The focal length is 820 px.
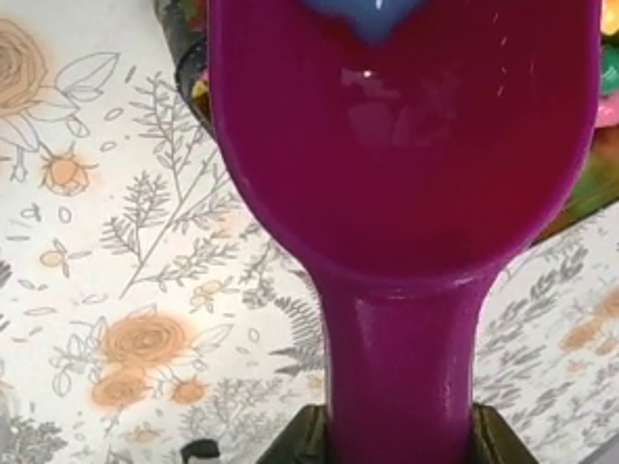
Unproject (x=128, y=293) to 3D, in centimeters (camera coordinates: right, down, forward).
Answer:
(-8.5, 3.0, 40.1)

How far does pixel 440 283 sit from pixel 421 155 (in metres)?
0.02

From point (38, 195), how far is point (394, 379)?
26.2 cm

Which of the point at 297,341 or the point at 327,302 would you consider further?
the point at 297,341

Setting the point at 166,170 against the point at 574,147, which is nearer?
the point at 574,147

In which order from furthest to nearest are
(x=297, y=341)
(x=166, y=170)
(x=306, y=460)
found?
1. (x=297, y=341)
2. (x=166, y=170)
3. (x=306, y=460)

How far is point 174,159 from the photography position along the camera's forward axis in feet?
1.15

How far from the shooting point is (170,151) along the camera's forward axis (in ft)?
1.14

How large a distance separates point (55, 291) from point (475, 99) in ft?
1.02

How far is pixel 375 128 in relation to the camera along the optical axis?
0.366 ft

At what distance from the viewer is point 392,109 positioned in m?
0.11

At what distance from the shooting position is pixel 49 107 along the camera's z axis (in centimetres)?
31.9

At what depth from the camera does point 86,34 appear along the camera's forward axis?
30.3 centimetres

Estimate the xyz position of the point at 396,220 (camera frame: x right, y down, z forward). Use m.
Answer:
(0.012, -0.001, 0.112)

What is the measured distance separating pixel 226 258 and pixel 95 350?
85 millimetres

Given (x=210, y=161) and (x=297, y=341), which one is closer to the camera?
(x=210, y=161)

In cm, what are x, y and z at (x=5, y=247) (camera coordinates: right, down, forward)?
(-12.6, 0.7, 36.1)

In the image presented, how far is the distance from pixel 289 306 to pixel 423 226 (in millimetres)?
333

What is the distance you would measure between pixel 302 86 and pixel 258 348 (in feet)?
1.17

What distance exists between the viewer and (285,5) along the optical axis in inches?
4.39

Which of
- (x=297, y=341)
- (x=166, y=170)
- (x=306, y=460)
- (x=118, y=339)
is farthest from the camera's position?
(x=297, y=341)

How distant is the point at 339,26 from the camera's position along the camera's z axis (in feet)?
0.36

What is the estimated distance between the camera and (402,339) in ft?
0.38
